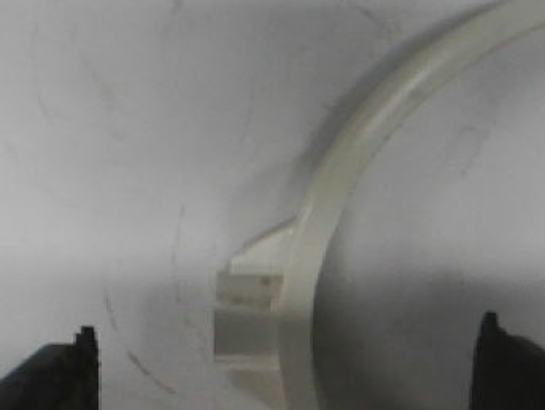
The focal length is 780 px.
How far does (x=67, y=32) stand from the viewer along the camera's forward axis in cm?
15.1

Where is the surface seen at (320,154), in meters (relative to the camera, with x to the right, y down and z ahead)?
(0.009, -0.010, 0.151)

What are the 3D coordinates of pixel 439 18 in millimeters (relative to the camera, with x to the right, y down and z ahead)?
(32, -35, 148)

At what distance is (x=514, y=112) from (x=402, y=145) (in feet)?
0.072

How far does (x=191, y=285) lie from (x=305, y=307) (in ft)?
0.088

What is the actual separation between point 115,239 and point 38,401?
0.057 meters

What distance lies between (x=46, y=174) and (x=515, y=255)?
0.306 ft

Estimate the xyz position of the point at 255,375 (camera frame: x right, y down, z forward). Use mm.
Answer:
(-3, 33, 152)

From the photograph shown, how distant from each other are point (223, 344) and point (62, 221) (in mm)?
42

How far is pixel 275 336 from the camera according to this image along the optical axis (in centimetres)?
14.0

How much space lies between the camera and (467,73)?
0.488 ft

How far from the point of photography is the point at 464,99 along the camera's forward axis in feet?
0.490

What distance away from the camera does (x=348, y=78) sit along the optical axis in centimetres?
15.0

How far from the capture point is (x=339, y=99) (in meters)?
0.150

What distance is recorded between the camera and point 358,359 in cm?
15.6

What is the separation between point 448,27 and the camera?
5.83 inches

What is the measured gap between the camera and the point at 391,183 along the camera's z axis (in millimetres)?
152

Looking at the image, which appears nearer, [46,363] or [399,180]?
[46,363]

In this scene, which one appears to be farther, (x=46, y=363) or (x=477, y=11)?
(x=477, y=11)

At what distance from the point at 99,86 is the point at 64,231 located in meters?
0.029

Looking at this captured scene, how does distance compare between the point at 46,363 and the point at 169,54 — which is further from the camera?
the point at 169,54
